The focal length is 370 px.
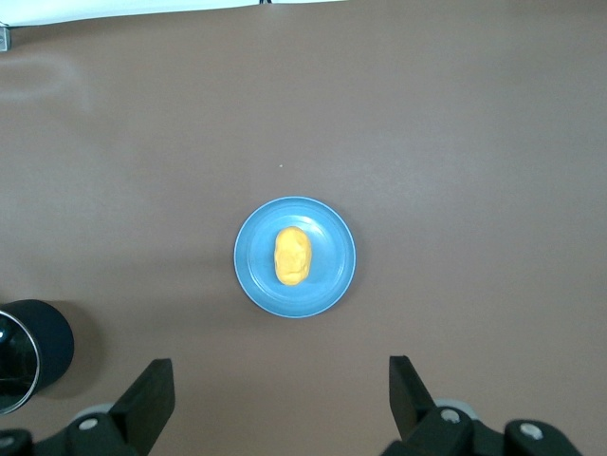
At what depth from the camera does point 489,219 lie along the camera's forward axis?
0.596 metres

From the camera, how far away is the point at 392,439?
62.4cm

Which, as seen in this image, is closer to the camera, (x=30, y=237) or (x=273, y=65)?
(x=273, y=65)

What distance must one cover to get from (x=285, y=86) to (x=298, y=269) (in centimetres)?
30.0

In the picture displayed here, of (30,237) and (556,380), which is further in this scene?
(30,237)

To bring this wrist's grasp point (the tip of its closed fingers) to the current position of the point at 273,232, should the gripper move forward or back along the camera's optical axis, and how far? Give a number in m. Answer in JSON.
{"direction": "forward", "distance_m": 0.449}

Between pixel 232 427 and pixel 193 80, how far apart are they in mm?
600

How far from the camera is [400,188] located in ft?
1.976

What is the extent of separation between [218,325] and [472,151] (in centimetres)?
51.4

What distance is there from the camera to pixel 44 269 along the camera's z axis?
2.118 ft

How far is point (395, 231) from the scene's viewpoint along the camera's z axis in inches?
23.87

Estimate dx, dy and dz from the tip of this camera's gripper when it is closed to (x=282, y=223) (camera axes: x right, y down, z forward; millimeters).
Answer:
(-29, -69, 447)

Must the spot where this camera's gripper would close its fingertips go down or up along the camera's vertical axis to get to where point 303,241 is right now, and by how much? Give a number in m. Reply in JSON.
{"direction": "up", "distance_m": 0.041}

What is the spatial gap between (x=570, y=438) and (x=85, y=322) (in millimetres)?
852

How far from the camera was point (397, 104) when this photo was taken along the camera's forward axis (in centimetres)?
59.6

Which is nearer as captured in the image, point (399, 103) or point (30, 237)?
point (399, 103)

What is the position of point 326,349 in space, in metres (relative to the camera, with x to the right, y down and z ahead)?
(0.035, 0.203, 0.623)

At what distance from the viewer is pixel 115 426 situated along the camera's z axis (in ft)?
0.347

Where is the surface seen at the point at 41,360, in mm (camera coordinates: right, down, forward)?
(-412, 204, 566)

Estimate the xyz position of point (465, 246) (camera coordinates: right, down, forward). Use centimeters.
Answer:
(26.2, 2.8, 60.1)

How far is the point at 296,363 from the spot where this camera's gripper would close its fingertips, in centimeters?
49.3

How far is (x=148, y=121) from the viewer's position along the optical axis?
2.039ft

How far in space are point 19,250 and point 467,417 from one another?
30.59 inches

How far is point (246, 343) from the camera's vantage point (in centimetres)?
63.1

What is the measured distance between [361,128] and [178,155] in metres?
0.311
